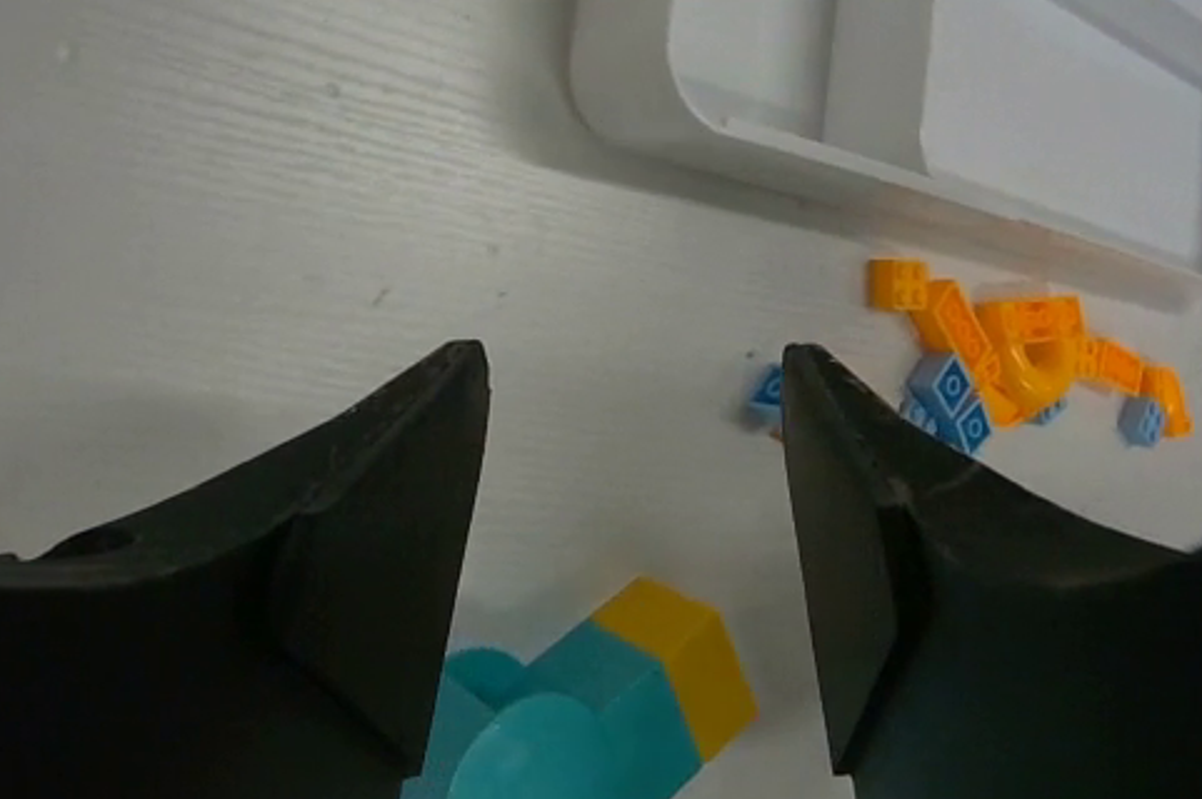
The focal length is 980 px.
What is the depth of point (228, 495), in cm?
8.8
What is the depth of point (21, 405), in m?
0.17
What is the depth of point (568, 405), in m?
0.24
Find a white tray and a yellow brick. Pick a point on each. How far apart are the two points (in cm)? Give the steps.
White tray: pixel (848, 6), depth ~ 29.2 cm
Yellow brick: pixel (648, 615), depth ~ 24.0 cm
Offset across the image ~ 17.3 cm
Depth offset = 29.2 - 24.0 = 5.2 cm
Straight-line distance = sqrt(offset across the image**2 + depth offset**2) = sqrt(17.3**2 + 5.2**2) = 18.1 cm
